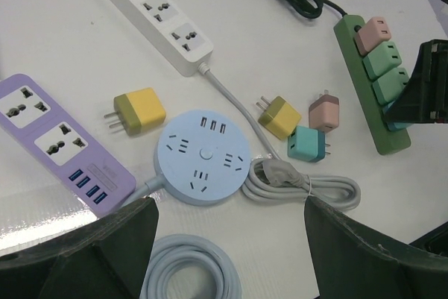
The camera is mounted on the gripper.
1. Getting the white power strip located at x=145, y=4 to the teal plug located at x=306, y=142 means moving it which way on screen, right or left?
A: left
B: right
B
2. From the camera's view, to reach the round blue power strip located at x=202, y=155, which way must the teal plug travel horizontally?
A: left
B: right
A
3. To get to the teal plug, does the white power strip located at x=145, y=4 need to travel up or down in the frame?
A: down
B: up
A
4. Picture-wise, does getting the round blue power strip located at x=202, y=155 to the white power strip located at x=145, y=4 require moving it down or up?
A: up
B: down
A
